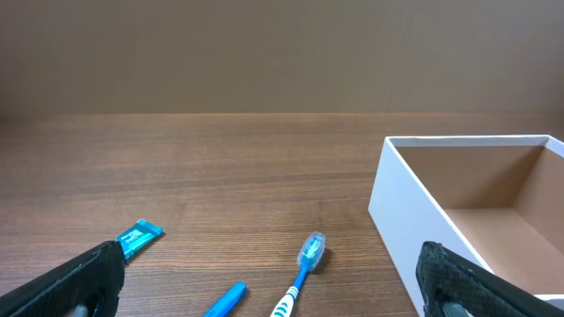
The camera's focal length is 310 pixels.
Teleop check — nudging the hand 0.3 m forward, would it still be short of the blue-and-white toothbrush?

No.

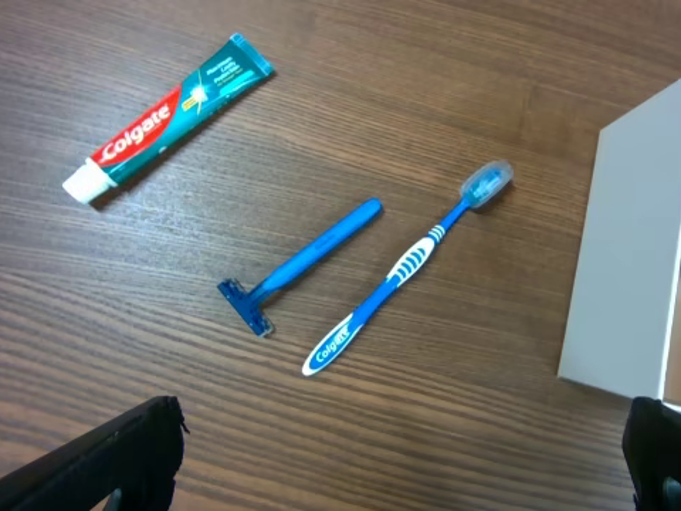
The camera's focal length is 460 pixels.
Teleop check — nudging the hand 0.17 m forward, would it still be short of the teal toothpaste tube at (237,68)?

Yes.

